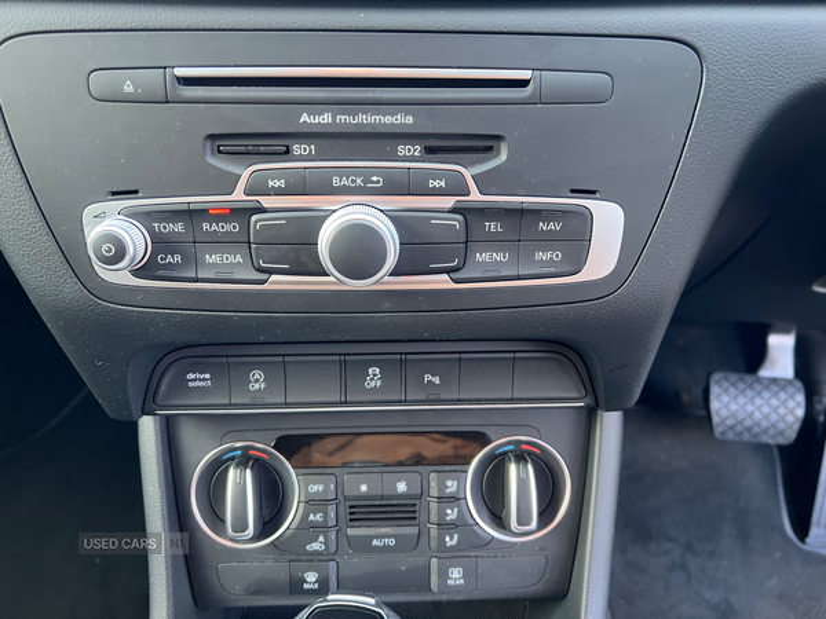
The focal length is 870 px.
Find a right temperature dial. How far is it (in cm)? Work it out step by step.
Location: (518, 489)
Edges: (494, 537), (541, 442)
Apparent size = √((541 − 494)² + (537 − 442)²) = 106 px
Physical size ≈ 5.1 cm
Depth = focal length × physical size ÷ apparent size = 870 × 5.1 ÷ 106 = 41.9 cm
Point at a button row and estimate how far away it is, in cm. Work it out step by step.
Location: (366, 377)
Edges: (160, 381), (577, 377)
Apparent size = √((577 − 160)² + (381 − 377)²) = 417 px
Physical size ≈ 18.8 cm
Depth = focal length × physical size ÷ apparent size = 870 × 18.8 ÷ 417 = 39.2 cm
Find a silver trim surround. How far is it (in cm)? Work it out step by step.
Location: (384, 202)
Edges: (87, 231), (620, 235)
Apparent size = √((620 − 87)² + (235 − 231)²) = 533 px
Physical size ≈ 21.4 cm
Depth = focal length × physical size ÷ apparent size = 870 × 21.4 ÷ 533 = 34.9 cm
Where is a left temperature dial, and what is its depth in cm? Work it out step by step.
Location: (244, 494)
Edges: (192, 487), (298, 501)
Apparent size = √((298 − 192)² + (501 − 487)²) = 107 px
Physical size ≈ 5.1 cm
Depth = focal length × physical size ÷ apparent size = 870 × 5.1 ÷ 107 = 41.5 cm
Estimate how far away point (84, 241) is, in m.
0.349
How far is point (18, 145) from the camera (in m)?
0.341
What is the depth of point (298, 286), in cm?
35.2
